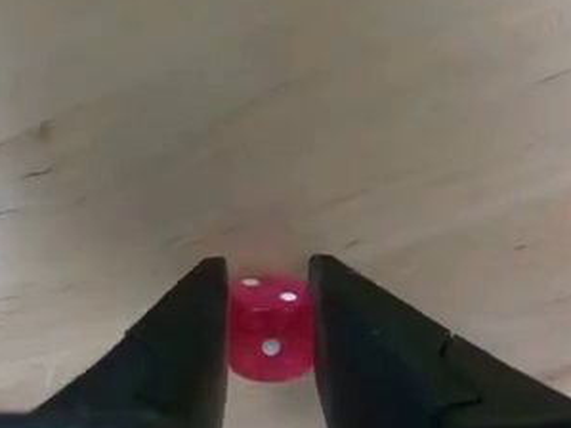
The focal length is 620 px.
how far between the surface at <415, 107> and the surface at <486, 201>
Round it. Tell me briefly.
Close to 2 centimetres.
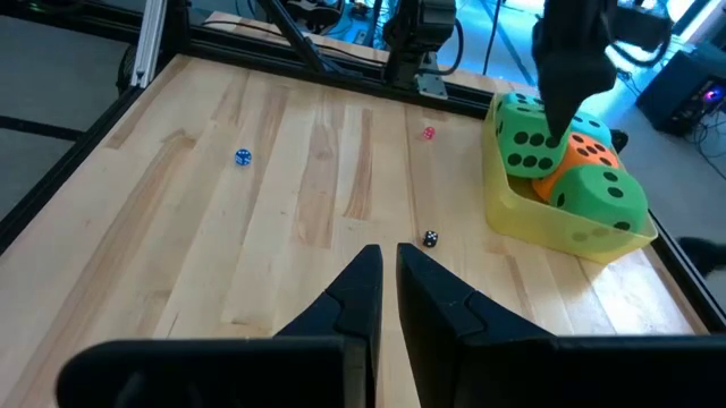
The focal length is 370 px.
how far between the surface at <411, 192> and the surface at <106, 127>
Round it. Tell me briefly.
Close to 38 centimetres.
